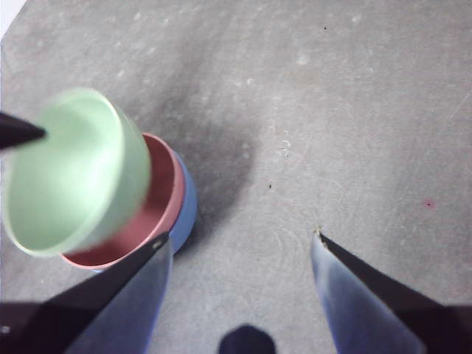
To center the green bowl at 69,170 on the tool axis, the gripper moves 17 cm left and 4 cm down.
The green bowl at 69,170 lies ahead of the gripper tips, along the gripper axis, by 20 cm.
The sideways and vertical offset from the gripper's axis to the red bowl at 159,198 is 8 cm left and 6 cm down.
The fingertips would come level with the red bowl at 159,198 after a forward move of 18 cm.
